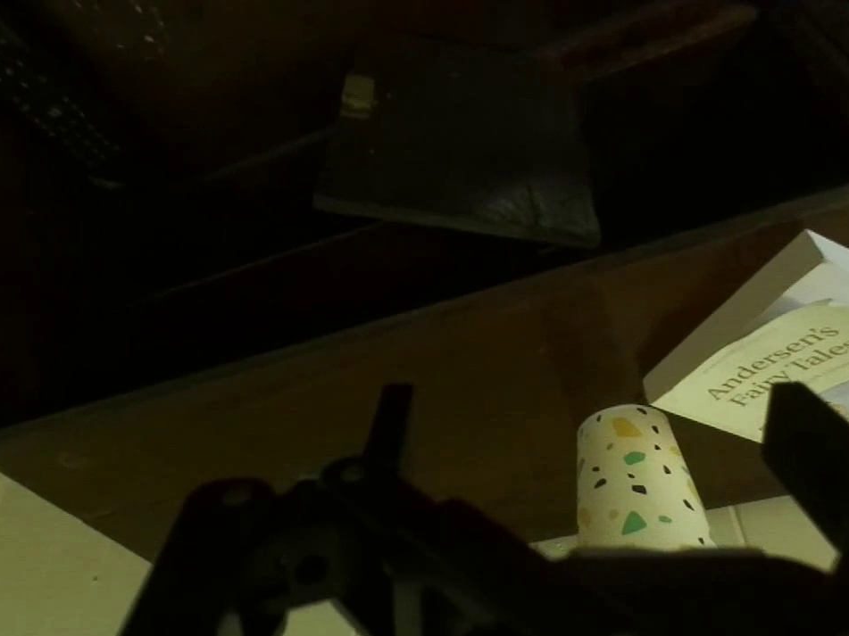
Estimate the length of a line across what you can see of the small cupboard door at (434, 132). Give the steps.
Real span: about 15.0 cm
Endpoints: (339, 119), (588, 154)
Span in pixels = sqrt((588 - 339)^2 + (154 - 119)^2) = 251 px
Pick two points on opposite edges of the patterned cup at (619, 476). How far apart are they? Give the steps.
Real span: about 6.4 cm
Endpoints: (576, 476), (691, 477)
Span in pixels = sqrt((691 - 576)^2 + (477 - 476)^2) = 115 px
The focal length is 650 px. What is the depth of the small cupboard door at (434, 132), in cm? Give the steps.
Depth = focal length * real span / span in pixels = 650 * 15.0 / 251 = 38.8 cm
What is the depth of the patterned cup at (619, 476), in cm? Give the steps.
Depth = focal length * real span / span in pixels = 650 * 6.4 / 115 = 36.2 cm
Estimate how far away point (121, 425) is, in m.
0.41
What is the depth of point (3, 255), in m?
0.45
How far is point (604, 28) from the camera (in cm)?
49.2
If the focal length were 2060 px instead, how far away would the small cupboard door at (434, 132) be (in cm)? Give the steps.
Depth = focal length * real span / span in pixels = 2060 * 15.0 / 251 = 123.1 cm
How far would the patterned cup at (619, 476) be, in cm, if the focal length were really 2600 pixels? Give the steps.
Depth = focal length * real span / span in pixels = 2600 * 6.4 / 115 = 144.7 cm
